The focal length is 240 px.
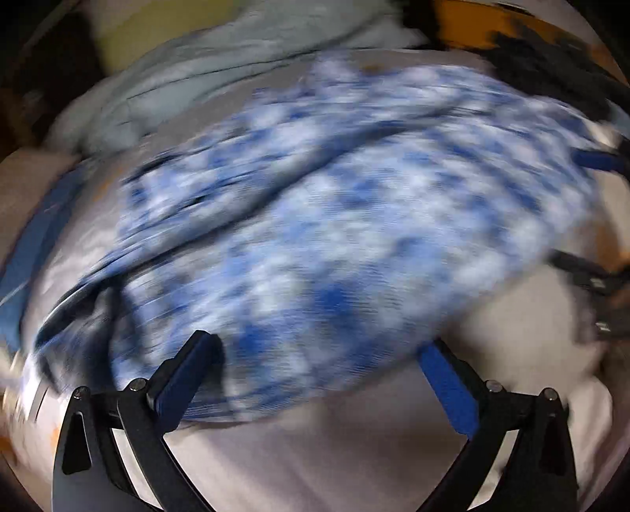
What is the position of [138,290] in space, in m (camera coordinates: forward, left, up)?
(0.132, 0.119, -0.019)

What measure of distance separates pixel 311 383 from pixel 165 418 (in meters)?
0.066

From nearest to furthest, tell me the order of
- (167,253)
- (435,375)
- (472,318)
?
(435,375) < (472,318) < (167,253)

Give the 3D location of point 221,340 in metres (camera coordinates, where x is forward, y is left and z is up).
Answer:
(0.113, 0.047, -0.039)

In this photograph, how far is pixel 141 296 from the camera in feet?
0.428

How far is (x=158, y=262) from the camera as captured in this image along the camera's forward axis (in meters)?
0.140

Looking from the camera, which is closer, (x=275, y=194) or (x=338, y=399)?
(x=338, y=399)

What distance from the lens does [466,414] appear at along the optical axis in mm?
57

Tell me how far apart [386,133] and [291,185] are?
3.16 inches

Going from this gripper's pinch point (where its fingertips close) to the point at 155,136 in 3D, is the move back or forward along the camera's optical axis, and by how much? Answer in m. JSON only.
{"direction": "forward", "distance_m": 0.324}

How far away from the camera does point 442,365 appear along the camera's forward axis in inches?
3.25

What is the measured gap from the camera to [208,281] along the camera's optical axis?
0.432ft

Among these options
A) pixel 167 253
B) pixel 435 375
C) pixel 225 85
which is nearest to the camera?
pixel 435 375

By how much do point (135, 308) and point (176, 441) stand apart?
90 mm

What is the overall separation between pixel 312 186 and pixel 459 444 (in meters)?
0.167

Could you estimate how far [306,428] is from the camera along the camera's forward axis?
96mm

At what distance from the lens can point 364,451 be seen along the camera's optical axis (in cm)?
8.5

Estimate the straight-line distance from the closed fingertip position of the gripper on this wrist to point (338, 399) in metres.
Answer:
0.043

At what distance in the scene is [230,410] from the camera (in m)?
0.099

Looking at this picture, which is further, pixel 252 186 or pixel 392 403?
pixel 252 186

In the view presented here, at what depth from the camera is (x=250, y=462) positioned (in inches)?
3.50

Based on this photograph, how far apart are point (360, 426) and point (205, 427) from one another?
0.084 metres

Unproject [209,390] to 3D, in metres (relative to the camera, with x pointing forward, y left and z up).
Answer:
(0.102, 0.052, -0.064)

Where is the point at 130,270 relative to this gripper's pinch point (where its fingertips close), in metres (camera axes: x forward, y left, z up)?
(0.006, 0.130, 0.030)

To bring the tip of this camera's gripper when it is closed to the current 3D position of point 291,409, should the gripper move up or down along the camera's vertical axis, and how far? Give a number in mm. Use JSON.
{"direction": "down", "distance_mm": 36}

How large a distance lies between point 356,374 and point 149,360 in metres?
0.117

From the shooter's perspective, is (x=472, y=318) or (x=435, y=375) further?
(x=472, y=318)
